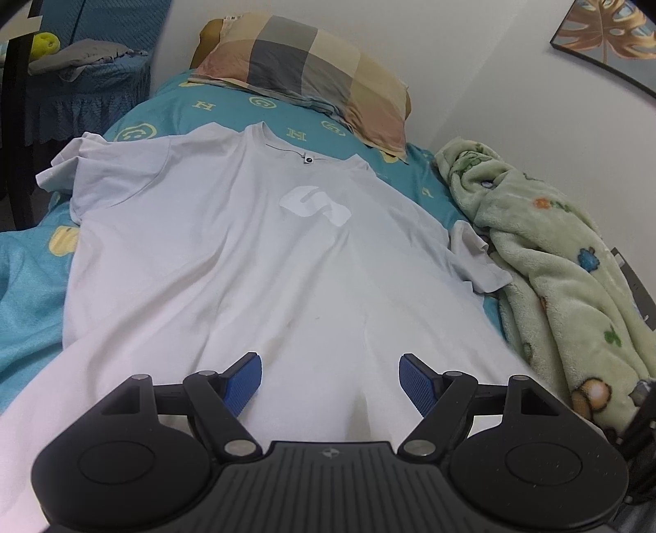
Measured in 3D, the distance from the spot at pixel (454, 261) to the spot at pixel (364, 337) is 290mm.
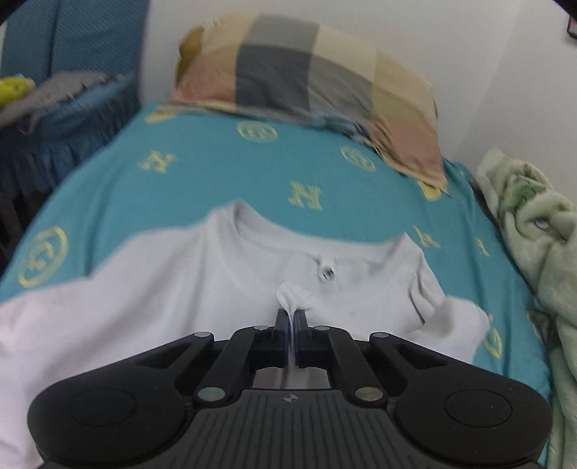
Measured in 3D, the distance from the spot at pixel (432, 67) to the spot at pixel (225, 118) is 794mm.
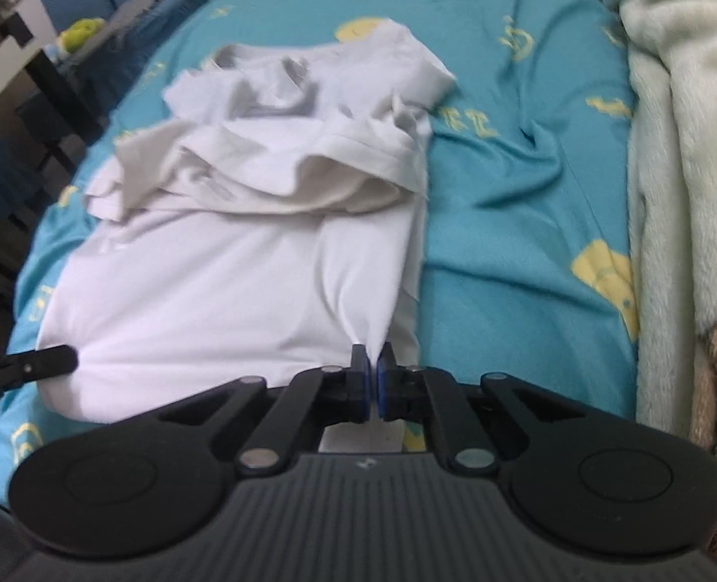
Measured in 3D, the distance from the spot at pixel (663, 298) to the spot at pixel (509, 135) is 183mm.
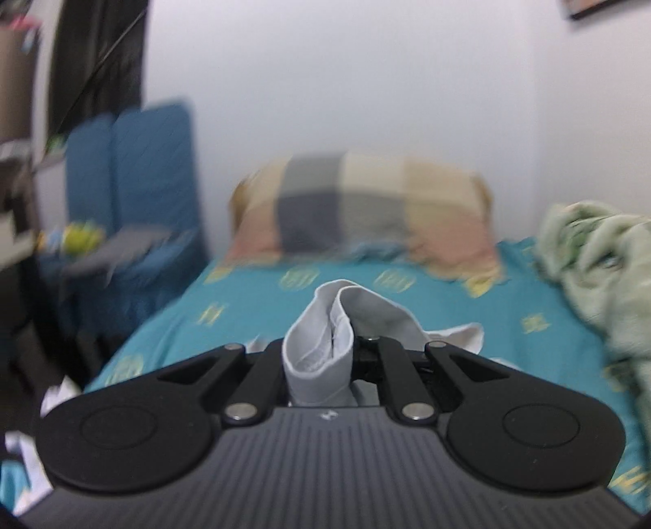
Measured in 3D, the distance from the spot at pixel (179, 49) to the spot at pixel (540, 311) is 1426mm.
